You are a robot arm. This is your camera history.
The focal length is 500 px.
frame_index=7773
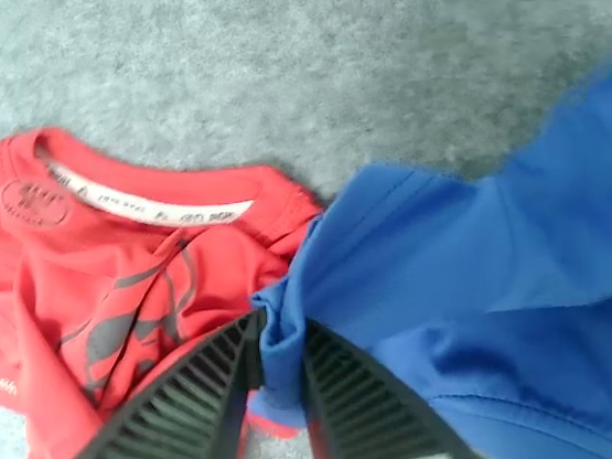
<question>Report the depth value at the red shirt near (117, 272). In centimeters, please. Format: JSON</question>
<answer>{"value_cm": 21.7}</answer>
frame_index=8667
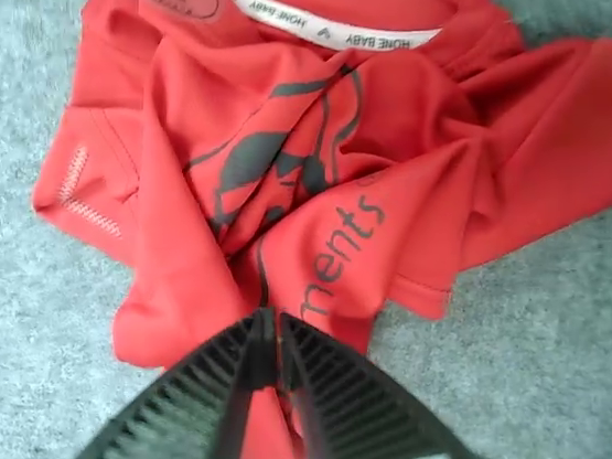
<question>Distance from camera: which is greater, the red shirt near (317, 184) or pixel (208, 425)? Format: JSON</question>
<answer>{"value": "red shirt near (317, 184)"}</answer>
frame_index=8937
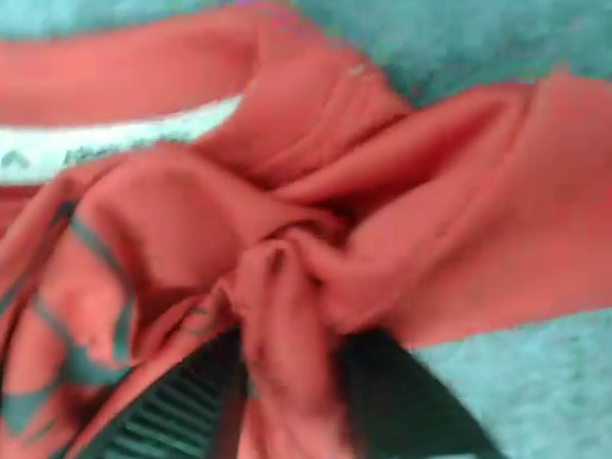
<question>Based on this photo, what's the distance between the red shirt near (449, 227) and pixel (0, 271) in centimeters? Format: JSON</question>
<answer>{"value_cm": 9.2}</answer>
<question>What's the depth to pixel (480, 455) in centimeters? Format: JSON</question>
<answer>{"value_cm": 8.0}</answer>
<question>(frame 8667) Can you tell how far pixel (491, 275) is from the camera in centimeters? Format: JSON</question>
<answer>{"value_cm": 21.9}</answer>
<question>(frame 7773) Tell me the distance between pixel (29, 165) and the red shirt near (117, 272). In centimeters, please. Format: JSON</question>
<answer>{"value_cm": 7.6}</answer>
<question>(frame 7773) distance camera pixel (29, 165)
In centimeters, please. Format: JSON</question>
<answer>{"value_cm": 24.1}</answer>
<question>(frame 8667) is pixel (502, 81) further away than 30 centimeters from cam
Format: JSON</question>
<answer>{"value": false}</answer>
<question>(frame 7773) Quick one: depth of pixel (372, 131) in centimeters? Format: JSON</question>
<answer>{"value_cm": 23.7}</answer>
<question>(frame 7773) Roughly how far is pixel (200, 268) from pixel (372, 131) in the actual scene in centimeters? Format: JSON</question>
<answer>{"value_cm": 10.4}</answer>
